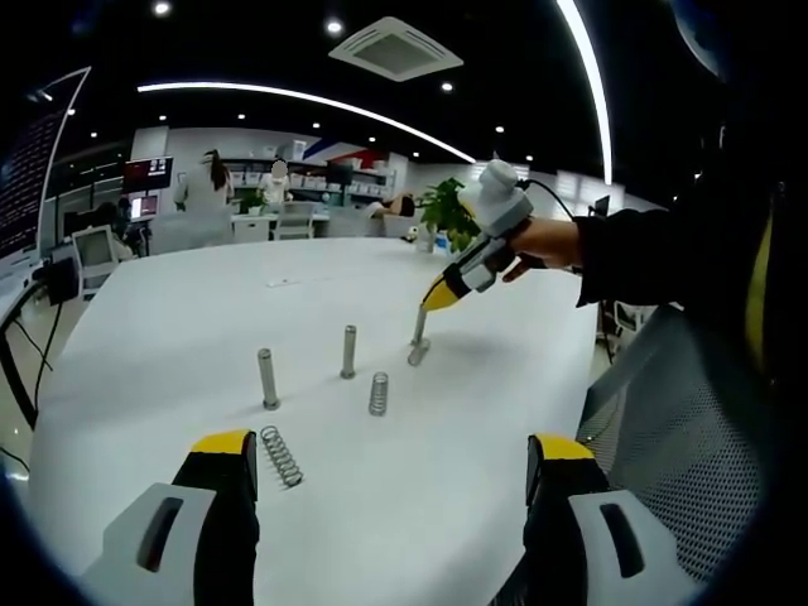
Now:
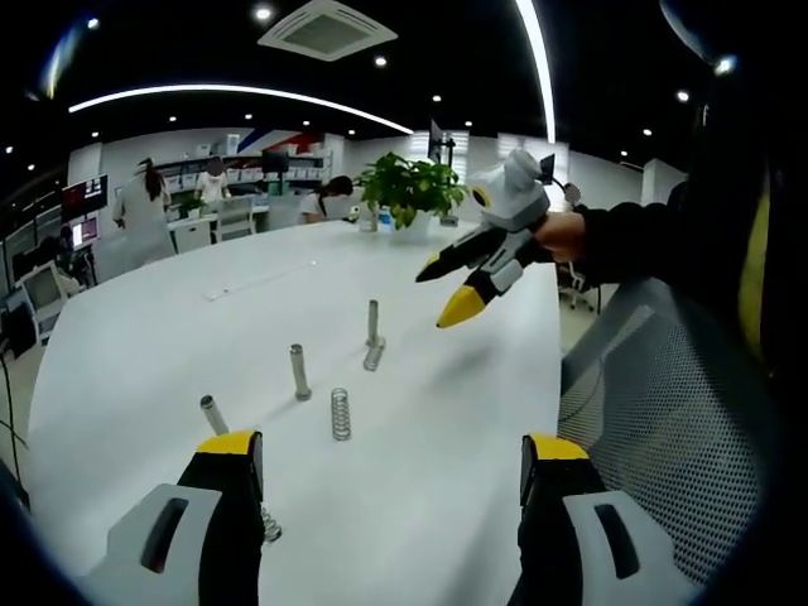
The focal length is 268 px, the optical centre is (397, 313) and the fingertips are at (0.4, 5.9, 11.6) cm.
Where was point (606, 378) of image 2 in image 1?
[625, 402]
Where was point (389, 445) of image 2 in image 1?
[419, 426]
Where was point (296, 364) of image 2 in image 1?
[348, 343]
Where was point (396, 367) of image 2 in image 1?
[437, 365]
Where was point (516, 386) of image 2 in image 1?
[543, 399]
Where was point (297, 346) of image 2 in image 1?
[352, 327]
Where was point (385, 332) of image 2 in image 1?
[431, 336]
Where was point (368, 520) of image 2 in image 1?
[387, 486]
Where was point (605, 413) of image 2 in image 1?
[621, 433]
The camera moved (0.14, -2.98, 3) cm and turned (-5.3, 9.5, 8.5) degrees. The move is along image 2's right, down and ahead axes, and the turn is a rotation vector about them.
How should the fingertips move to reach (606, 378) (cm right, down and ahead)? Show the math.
Same point in image 1: (625, 402)
Lens distortion: too large to triangulate
Depth ~ 22.6 cm
Right of the camera ~ 23.4 cm
Down from the camera ~ 7.2 cm
From the fingertips = (right, down, depth) - fingertips = (23.4, 7.2, 22.6) - (0.4, 5.9, 11.6) = (23.0, 1.3, 11.0) cm
Would closing now pinch that exact spot? no
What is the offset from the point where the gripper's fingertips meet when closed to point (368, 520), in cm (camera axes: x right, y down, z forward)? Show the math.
Same point in image 1: (387, 486)
Lens distortion: too large to triangulate
Depth ~ 14.0 cm
Right of the camera ~ -2.0 cm
Down from the camera ~ 13.9 cm
From the fingertips = (right, down, depth) - fingertips = (-2.0, 13.9, 14.0) - (0.4, 5.9, 11.6) = (-2.4, 8.0, 2.4) cm
Would closing now pinch that exact spot? no
